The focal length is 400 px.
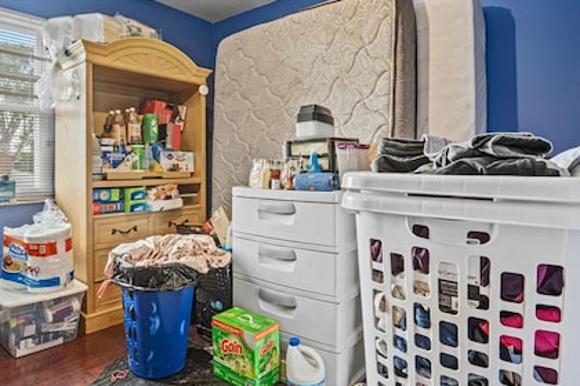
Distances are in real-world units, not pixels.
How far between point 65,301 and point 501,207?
7.70 feet

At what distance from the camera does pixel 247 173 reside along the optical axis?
9.23 ft

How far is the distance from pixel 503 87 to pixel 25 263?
109 inches

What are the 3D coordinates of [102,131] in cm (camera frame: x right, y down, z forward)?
(-132, -44, 278)

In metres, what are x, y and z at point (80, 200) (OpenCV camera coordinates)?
(-1.25, 0.04, 2.39)

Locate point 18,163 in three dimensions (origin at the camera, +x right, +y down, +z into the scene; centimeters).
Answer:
(-171, -20, 251)

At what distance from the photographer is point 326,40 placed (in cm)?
229

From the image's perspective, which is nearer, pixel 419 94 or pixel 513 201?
pixel 513 201

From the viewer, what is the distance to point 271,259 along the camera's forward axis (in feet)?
5.70

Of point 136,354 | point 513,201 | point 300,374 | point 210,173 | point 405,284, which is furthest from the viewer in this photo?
point 210,173

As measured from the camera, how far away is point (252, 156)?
2.76 meters

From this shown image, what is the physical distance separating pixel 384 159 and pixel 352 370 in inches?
45.8

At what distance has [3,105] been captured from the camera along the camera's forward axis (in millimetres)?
2406

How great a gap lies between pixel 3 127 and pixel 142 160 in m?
0.83

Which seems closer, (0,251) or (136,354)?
(136,354)

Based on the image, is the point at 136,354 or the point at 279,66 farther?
the point at 279,66

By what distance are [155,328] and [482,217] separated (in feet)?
5.15

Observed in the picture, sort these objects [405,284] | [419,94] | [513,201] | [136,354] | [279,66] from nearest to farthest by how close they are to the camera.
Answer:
[513,201] < [405,284] < [136,354] < [419,94] < [279,66]

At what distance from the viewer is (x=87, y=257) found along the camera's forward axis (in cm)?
238

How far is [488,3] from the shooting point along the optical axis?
2195 mm

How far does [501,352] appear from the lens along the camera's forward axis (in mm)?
582

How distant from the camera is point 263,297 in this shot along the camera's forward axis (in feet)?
5.87

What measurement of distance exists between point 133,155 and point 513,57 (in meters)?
2.40
